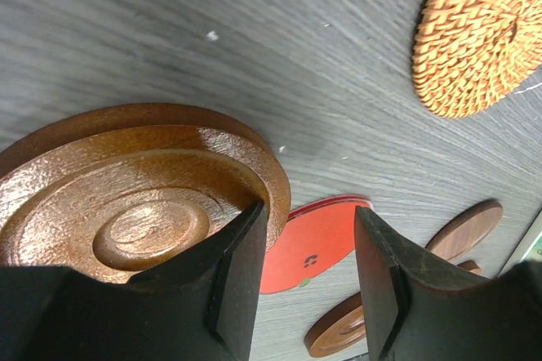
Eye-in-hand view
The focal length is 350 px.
Query: Are the jaws nearer the red coaster @ (313, 244) or the round woven straw coaster @ (501, 13)?
Result: The closer one is the red coaster.
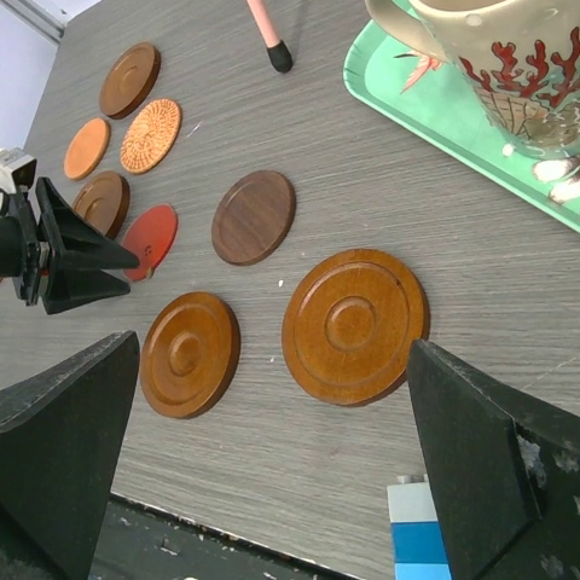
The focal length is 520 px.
Query: Are the jaws nearer the brown coaster @ (355, 320) or the red disc?
Result: The closer one is the brown coaster.
